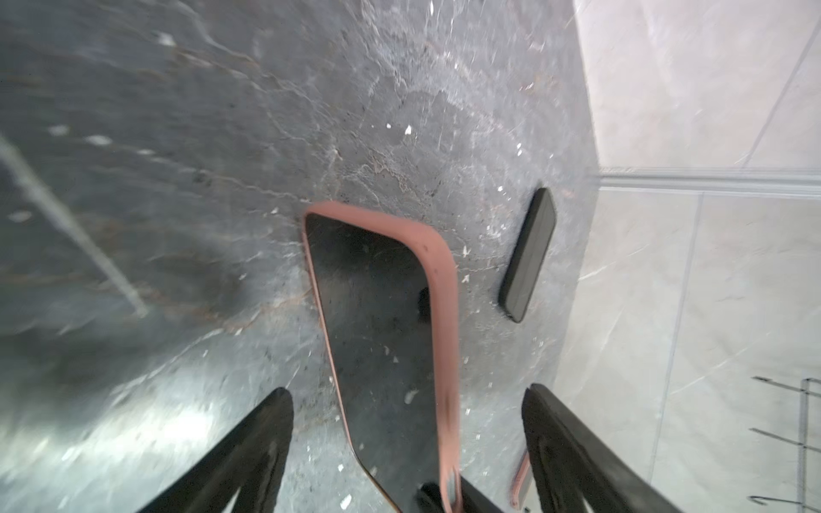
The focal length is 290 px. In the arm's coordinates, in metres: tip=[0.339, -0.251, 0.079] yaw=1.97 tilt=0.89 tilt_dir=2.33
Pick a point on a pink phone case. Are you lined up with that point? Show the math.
Pink phone case: pixel (444, 311)
Spot straight below the gripper: (298, 338)
Offset right in the image ≈ 0.003 m
Offset up in the image ≈ 0.033 m
Image right, in the arm's axes = (cos(yaw), sin(yaw)) = (cos(1.97), sin(1.97)) = (-0.389, 0.921)
Image up, in the arm's axes = (-sin(yaw), cos(yaw)) = (-0.921, -0.389)
Move = offset right × image right + offset up × image up = 0.003 × (-0.389, 0.921) + 0.033 × (-0.921, -0.389) = (-0.032, -0.010) m
New position = tip + move = (0.339, -0.251) + (-0.032, -0.010) = (0.307, -0.261) m
Length of the move = √((-0.032)² + (-0.010)²) = 0.034 m
Lined up (within 0.02 m)? 0.034 ≥ 0.02, so no
